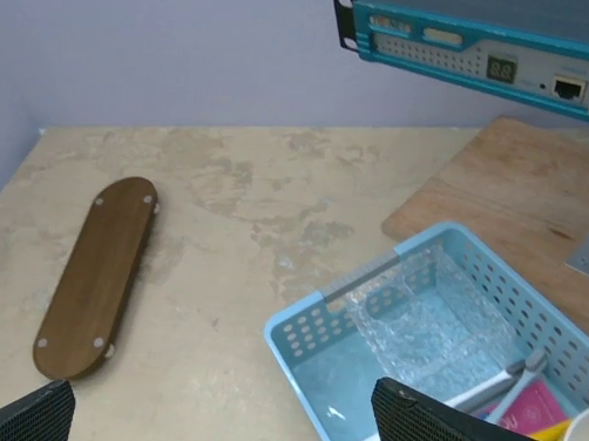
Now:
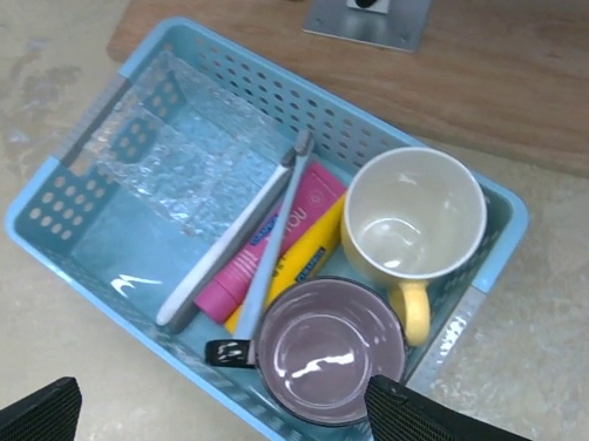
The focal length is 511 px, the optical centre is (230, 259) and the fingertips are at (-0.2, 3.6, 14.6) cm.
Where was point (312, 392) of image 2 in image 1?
out of view
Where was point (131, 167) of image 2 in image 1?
[378, 323]
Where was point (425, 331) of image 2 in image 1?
out of view
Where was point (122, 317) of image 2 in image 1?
out of view
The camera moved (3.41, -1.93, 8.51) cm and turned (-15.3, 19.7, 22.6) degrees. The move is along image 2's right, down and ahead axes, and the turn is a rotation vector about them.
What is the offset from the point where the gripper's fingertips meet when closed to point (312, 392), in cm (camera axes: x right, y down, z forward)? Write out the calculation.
Match in image 1: out of view, so can't triangulate
Estimated depth ≈ 29.9 cm
Right of the camera = (x - centre x) × depth / focal length = (312 - 230) × 29.9 / 511 = 4.8 cm
Down from the camera = (y - centre y) × depth / focal length = (392 - 259) × 29.9 / 511 = 7.8 cm
Offset = (right, down, depth) - fingertips = (4.8, 7.8, 29.9) - (-0.2, 3.6, 14.6) = (5.0, 4.2, 15.3) cm
Between the fingers? no
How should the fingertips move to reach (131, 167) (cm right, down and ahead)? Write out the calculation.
Match in image 1: (378, 323)
Lens distortion: small
With the camera's turn undone = (378, 323) rotated by (15.3, -19.7, -22.6) degrees = (188, 162)
Parallax in x = 188 - 131 = 57 px
Pixels from centre = 188 - 230 = -42 px
Depth = (focal length × move right - pixels from centre × move ahead) / parallax = (511 × 3.41 - (-42) × 8.51) / 57 = (1742.51 - (-357.42)) / 57 = 2099.93 / 57 = 36.8 cm
Right of the camera = (x - centre x) × depth / focal length = (131 - 230) × 36.8 / 511 = -7.1 cm
Down from the camera = (y - centre y) × depth / focal length = (167 - 259) × 36.8 / 511 = -6.6 cm
Offset = (right, down, depth) - fingertips = (-7.1, -6.6, 36.8) - (-0.2, 3.6, 14.6) = (-6.9, -10.2, 22.2) cm
Between the fingers? no
